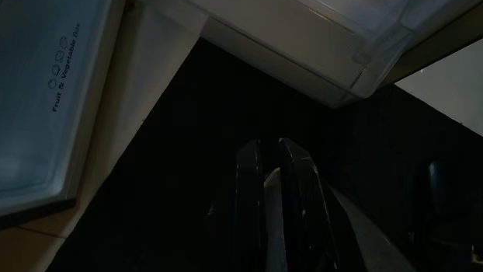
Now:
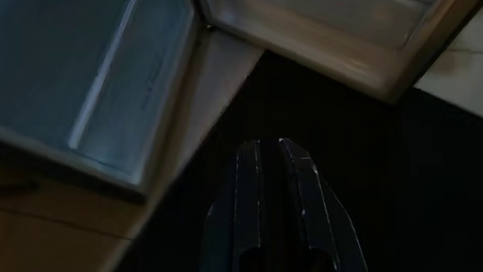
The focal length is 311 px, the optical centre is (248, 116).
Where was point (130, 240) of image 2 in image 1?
[64, 238]
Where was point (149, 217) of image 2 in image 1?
[84, 215]
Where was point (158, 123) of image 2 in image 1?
[78, 122]
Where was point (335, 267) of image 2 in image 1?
on the gripper
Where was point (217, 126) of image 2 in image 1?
[153, 115]
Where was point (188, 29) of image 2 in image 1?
[108, 1]
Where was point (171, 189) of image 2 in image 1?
[105, 186]
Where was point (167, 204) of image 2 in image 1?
[101, 202]
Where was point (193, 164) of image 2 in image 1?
[128, 159]
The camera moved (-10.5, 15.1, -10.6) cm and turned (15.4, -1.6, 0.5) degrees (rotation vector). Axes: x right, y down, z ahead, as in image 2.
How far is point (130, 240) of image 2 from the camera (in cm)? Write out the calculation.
Match in image 1: (64, 238)
Lens distortion: small
Without the rotation = (64, 238) rotated by (-15.4, 1.6, -0.5) degrees = (49, 347)
Shift in y = 347 − 240 = 107 px
Pixels from centre = 347 − 116 = 231 px
Depth = (focal length × move down − pixels from centre × move ahead) ÷ shift = (311 × 15.1 − 231 × (-10.6)) ÷ 107 = (4696.1 − (-2448.6)) ÷ 107 = 7144.7 ÷ 107 = 66.8 cm
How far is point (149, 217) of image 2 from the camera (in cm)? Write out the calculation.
Match in image 1: (84, 215)
Lens distortion: small
Without the rotation = (84, 215) rotated by (-15.4, 1.6, -0.5) degrees = (75, 318)
Shift in y = 318 − 217 = 101 px
Pixels from centre = 318 − 116 = 202 px
Depth = (focal length × move down − pixels from centre × move ahead) ÷ shift = (311 × 15.1 − 202 × (-10.6)) ÷ 101 = (4696.1 − (-2141.2)) ÷ 101 = 6837.3 ÷ 101 = 67.7 cm
